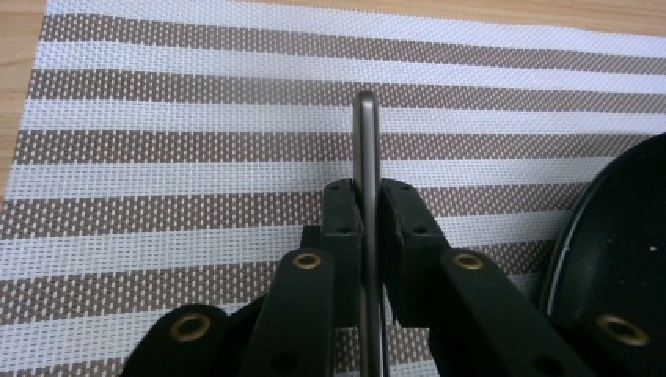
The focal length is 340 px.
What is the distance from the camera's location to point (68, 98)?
11.0cm

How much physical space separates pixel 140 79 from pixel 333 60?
7.1 cm

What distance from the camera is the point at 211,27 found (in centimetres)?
13.0

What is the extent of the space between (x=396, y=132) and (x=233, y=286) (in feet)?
0.262

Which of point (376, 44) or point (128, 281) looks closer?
point (128, 281)

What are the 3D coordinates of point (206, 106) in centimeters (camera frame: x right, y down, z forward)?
(-4.4, -2.9, 11.9)

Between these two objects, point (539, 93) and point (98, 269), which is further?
point (539, 93)

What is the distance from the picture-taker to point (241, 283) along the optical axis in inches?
4.01

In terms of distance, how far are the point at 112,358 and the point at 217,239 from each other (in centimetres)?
4.0

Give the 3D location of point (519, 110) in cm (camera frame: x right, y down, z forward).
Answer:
(8.1, -3.4, 14.7)

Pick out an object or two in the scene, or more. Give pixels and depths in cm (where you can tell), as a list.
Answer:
- thin grey metal utensil handle (366, 137)
- striped placemat (157, 157): 10.9 cm

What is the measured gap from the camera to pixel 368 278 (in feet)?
0.291

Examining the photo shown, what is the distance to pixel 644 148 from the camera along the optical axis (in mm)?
115

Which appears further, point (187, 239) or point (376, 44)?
point (376, 44)

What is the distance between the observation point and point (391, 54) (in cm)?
14.4

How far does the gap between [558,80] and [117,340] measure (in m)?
0.199

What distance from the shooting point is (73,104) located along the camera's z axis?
110 mm

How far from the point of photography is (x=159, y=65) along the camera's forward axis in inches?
4.74
